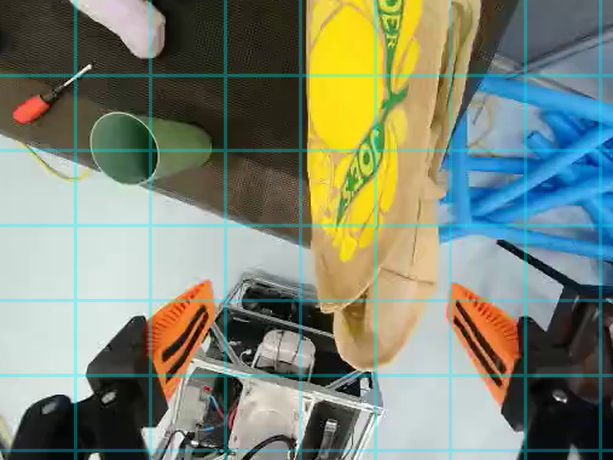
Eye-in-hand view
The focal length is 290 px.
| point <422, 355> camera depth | 1326 mm |
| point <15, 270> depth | 1419 mm |
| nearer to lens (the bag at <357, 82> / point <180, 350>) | point <180, 350> |
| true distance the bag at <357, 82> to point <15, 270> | 1806 mm |
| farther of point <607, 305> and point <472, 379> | point <472, 379> |
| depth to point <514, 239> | 964 mm |
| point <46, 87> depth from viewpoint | 528 mm |
